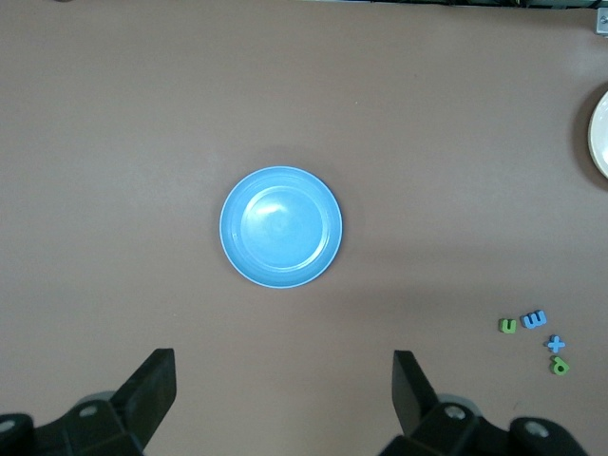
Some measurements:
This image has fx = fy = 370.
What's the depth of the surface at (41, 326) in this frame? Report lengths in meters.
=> 0.628 meters.
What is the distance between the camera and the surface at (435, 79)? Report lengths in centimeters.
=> 62.0 centimeters.
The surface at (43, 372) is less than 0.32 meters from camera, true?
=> No.
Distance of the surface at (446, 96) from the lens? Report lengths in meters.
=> 0.622 meters.
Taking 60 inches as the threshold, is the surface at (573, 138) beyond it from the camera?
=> No.
